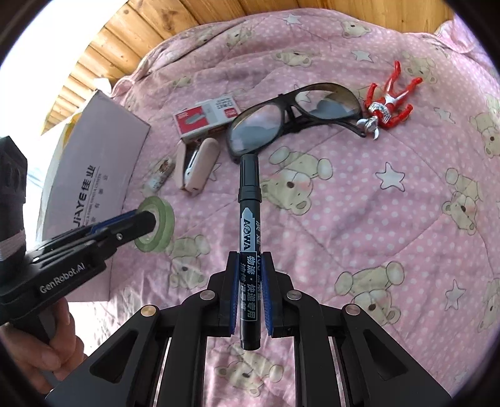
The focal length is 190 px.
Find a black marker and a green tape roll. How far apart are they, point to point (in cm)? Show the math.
Black marker: at (249, 195), depth ≈ 12.5 cm
Green tape roll: at (157, 240), depth ≈ 14.0 cm
Difference in the image plane ≈ 8.1 cm
Depth difference = 14.0 - 12.5 = 1.5 cm
Straight-line distance = √(difference in the image plane² + depth difference²) = √(8.1² + 1.5²) = 8.2 cm
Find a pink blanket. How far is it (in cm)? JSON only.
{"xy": [389, 225], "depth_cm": 12.1}
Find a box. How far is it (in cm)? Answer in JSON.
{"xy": [211, 116], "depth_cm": 18.4}
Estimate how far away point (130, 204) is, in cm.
25.0
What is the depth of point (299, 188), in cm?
15.9
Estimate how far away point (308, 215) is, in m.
0.150
